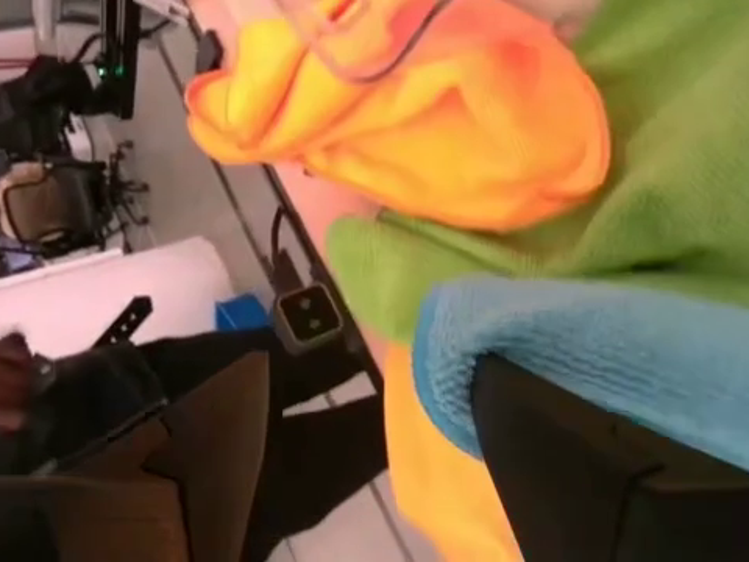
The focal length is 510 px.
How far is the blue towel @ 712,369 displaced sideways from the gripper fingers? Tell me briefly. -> Just about 7.0 cm right.
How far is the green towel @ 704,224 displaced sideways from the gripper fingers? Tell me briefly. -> Just about 9.4 cm right.
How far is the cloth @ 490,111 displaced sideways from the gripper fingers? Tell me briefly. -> Just about 5.8 cm right.
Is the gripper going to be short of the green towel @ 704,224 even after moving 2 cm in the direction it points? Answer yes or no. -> yes
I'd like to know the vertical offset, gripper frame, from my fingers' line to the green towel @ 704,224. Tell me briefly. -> The green towel @ 704,224 is 2.3 cm up.
